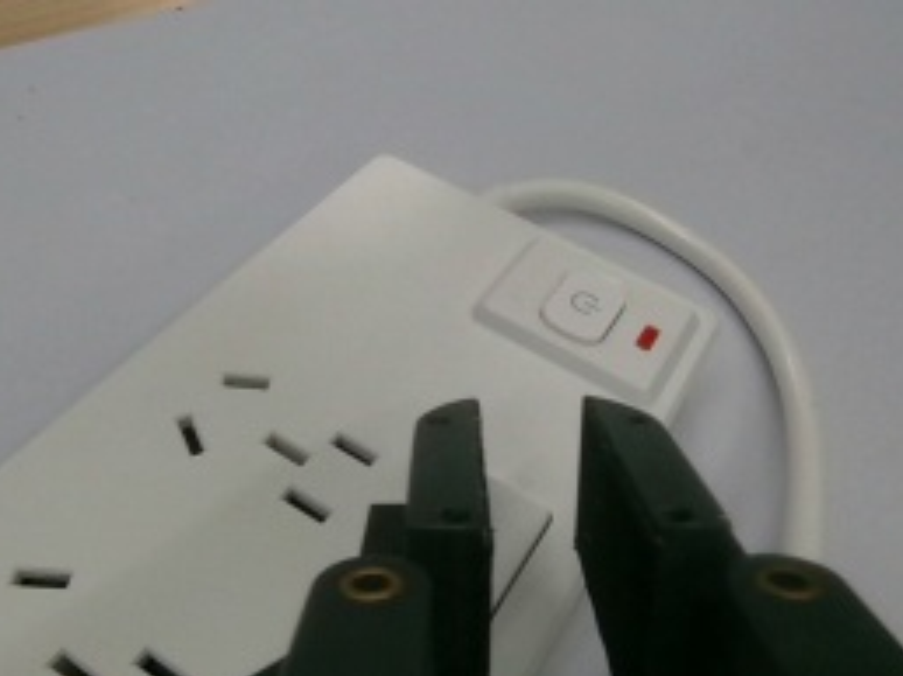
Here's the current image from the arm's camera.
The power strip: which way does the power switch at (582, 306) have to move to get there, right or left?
left
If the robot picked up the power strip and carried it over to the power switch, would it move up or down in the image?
up
